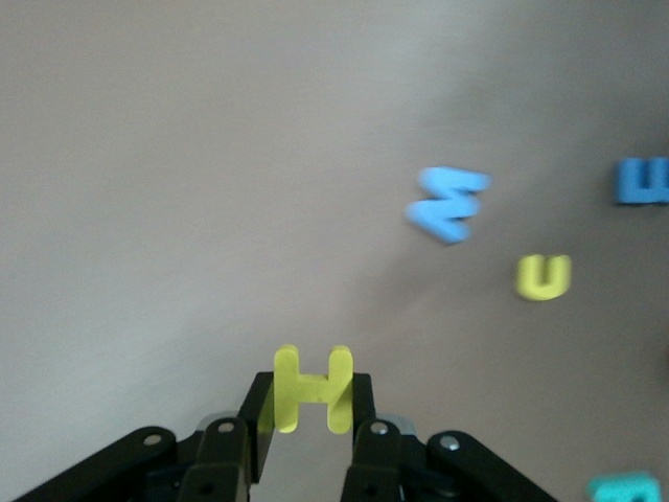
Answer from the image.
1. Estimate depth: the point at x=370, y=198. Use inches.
9.0 inches.
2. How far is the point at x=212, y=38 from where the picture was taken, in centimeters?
22.7 centimeters.
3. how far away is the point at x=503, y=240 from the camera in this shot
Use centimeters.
22.6 centimeters.
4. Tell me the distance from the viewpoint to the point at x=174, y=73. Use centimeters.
22.9 centimeters.
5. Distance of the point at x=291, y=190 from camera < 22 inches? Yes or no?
Yes.
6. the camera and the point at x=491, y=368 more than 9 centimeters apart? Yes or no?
Yes.
